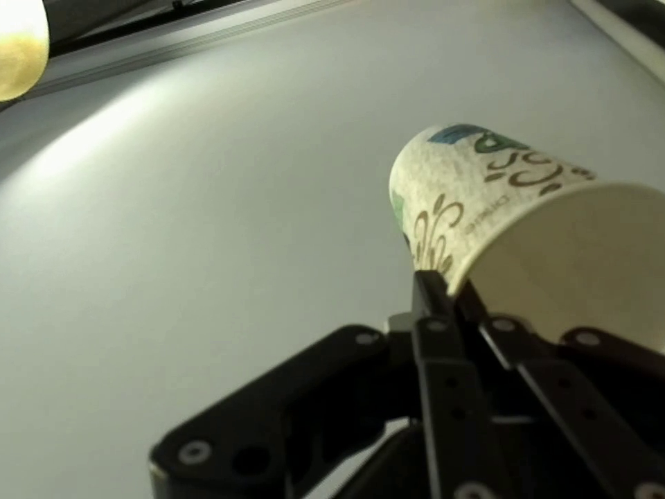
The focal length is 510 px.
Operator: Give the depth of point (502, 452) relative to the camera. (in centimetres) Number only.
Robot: 7.8
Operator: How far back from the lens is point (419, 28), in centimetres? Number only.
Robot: 116.3
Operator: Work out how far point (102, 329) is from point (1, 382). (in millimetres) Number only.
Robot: 100
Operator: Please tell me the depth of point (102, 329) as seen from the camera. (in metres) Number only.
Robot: 0.522
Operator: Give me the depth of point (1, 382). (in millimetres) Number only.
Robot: 497
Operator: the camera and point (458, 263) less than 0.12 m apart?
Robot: No
